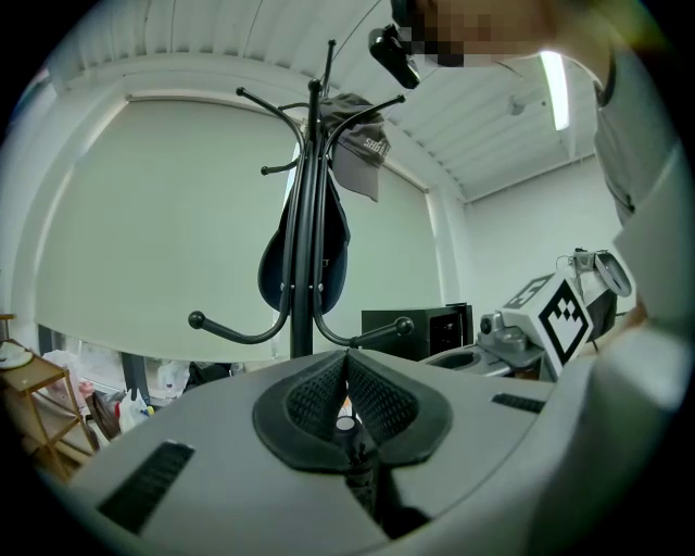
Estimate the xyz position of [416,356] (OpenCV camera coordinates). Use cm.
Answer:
(25.3, 30.0, 52.7)

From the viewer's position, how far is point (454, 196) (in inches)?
89.56

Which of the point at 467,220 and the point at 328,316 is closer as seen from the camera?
the point at 328,316

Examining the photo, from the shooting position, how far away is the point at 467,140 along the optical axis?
1.459 metres

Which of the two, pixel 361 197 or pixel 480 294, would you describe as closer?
pixel 361 197

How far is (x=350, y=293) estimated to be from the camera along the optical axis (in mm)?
1115

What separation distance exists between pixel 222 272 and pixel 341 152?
79.9cm

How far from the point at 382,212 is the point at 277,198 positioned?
945 mm

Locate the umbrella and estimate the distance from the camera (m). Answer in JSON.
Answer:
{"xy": [338, 256], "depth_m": 0.275}

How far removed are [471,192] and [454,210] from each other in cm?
81.4

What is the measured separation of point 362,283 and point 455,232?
64.53 inches

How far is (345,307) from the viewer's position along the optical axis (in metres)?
1.078

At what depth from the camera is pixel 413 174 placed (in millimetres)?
1826

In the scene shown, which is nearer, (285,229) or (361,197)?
(285,229)

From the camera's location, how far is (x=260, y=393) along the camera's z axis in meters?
0.055

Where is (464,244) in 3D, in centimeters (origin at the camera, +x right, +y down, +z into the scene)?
(168.0, -40.9, 202.8)

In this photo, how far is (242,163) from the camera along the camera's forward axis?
84.1cm

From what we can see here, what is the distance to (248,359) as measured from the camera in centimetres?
73.4
